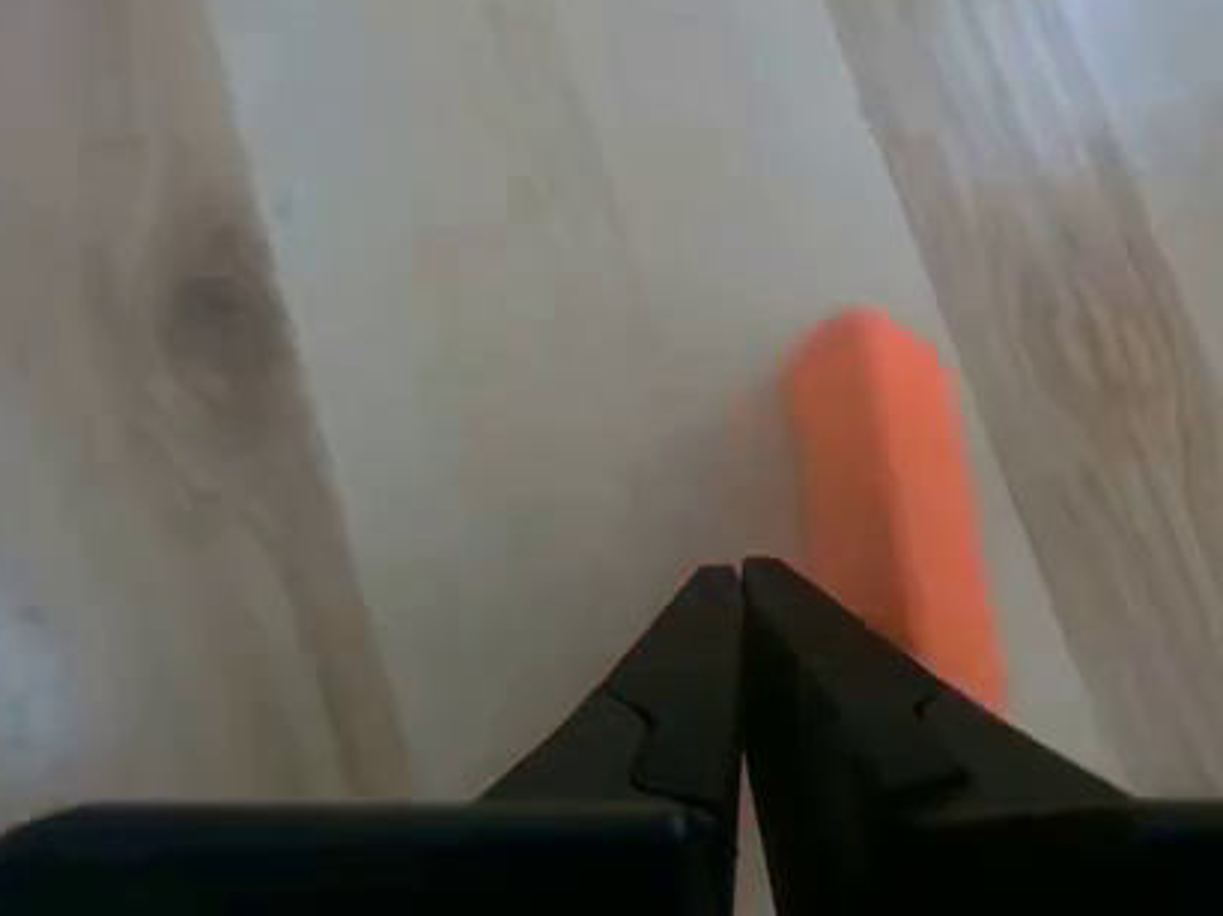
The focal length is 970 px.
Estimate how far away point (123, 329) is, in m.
0.106
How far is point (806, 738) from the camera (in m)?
0.075
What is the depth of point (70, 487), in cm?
10.1
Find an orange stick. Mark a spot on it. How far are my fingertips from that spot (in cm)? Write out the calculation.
Where the fingertips would meet: at (746, 606), depth ≈ 11.0 cm
Orange stick: at (896, 499), depth ≈ 11.6 cm
Ahead = object depth - fingertip depth = 11.6 - 11.0 = 0.6 cm
Right of the fingertips ≈ 1.9 cm
Down from the fingertips ≈ -1.2 cm
Straight-line distance = sqrt(ahead^2 + right^2 + down^2) = sqrt(0.6^2 + 1.9^2 + (-1.2)^2) = 2.3 cm
